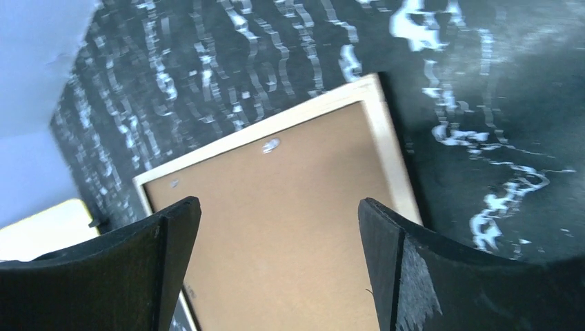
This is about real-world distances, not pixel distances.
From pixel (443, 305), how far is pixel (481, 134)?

Around 161 mm.

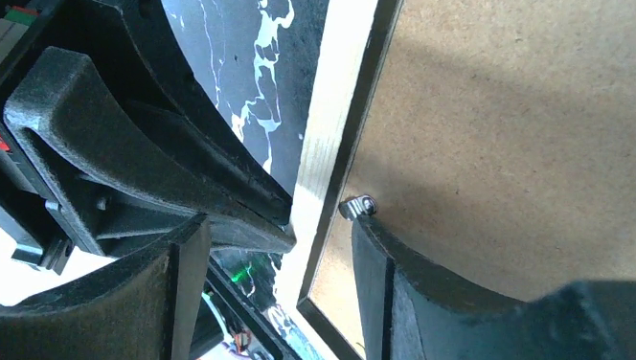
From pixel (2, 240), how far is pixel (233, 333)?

Around 383 mm.

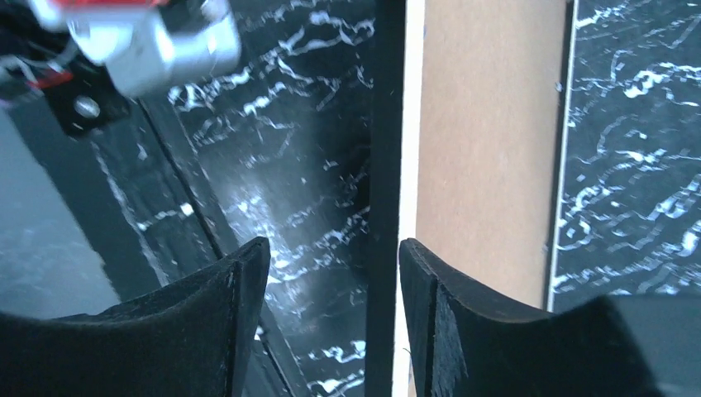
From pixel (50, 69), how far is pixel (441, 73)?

Around 400 mm.

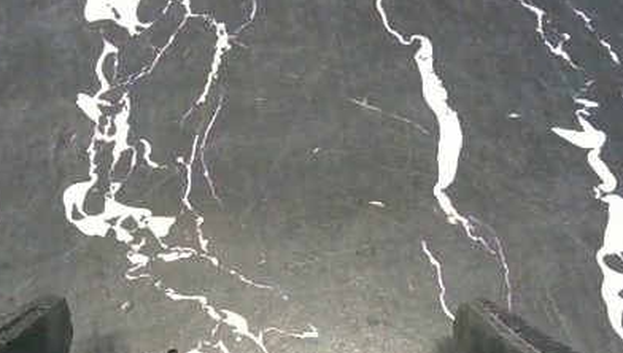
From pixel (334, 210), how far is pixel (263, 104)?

Around 38 mm.

